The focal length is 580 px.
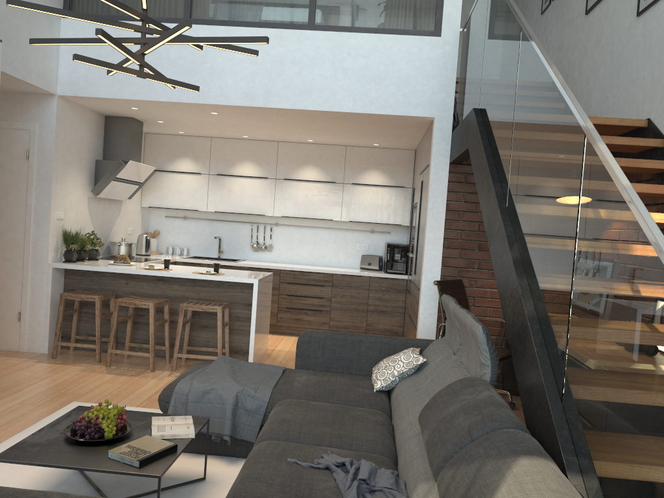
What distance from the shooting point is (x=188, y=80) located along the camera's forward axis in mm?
5199

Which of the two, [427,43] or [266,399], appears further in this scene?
[427,43]

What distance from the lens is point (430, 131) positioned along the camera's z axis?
213 inches

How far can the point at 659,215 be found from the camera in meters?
3.00

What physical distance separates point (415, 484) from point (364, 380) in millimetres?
1565

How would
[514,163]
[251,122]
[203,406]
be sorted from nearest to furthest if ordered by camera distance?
[514,163] < [203,406] < [251,122]

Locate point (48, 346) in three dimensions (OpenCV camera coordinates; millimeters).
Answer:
(-2653, 913, 5378)

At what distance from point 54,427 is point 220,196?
4877 millimetres

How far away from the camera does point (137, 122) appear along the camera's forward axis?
6359mm

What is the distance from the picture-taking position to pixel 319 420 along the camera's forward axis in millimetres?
2846

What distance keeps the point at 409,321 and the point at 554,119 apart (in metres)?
4.10

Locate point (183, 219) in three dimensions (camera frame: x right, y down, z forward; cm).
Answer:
(-199, -39, 769)

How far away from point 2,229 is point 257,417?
11.7ft

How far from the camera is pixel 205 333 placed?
216 inches

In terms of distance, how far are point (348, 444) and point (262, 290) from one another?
301 cm

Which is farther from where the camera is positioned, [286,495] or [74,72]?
[74,72]

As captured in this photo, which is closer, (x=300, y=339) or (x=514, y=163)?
(x=514, y=163)

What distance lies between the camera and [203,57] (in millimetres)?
5185

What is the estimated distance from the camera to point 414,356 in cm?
351

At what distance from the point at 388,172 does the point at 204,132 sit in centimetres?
231

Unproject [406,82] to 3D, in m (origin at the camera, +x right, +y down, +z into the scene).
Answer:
(0.66, -1.47, 5.07)

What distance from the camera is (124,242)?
21.1 feet

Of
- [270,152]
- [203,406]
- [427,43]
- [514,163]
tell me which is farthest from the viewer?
[270,152]
